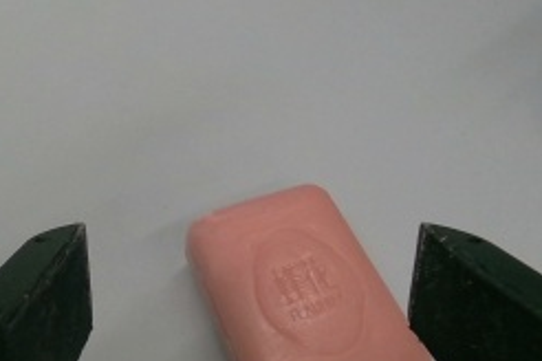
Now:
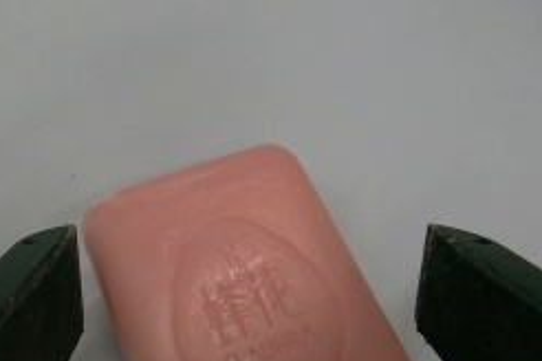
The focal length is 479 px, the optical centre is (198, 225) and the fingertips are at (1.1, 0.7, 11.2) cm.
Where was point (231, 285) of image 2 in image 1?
[291, 269]
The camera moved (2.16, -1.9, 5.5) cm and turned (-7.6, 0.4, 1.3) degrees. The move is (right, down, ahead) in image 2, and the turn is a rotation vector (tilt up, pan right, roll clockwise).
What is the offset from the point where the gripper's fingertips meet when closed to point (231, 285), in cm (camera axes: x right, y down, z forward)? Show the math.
Match in image 1: (291, 269)
Lens distortion: small
With the camera's turn undone = (291, 269) rotated by (7.6, -0.4, -1.3) degrees = (288, 203)
Parallax in y = 203 - 285 = -82 px
Pixels from centre = 203 - 225 = -22 px
Depth = (focal length * move down - pixels from centre * move ahead) / parallax = (479 * (-1.9) - (-22) * 5.5) / (-82) = (-910.1 - (-121)) / (-82) = -789.1 / (-82) = 9.6 cm
Right of the camera = (x - centre x) * depth / focal length = (231 - 198) * 9.6 / 479 = 0.7 cm
Down from the camera = (y - centre y) * depth / focal length = (285 - 225) * 9.6 / 479 = 1.2 cm
Offset = (right, down, depth) - fingertips = (0.7, 1.2, 9.6) - (1.1, 0.7, 11.2) = (-0.4, 0.5, -1.6) cm
Would closing now pinch that exact spot? yes
